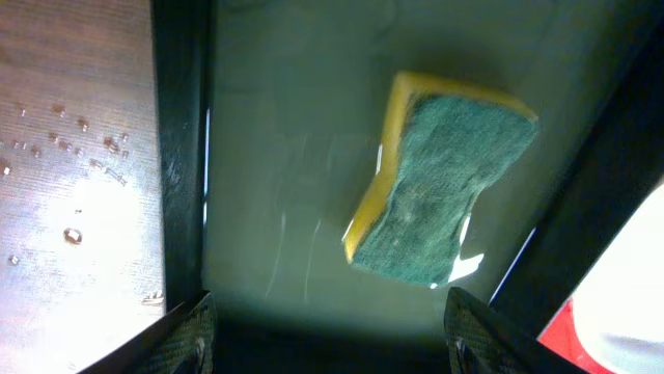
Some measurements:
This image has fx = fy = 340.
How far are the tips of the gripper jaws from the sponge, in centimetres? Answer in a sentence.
Measured from the fingertips, the sponge is 8.4 cm away.
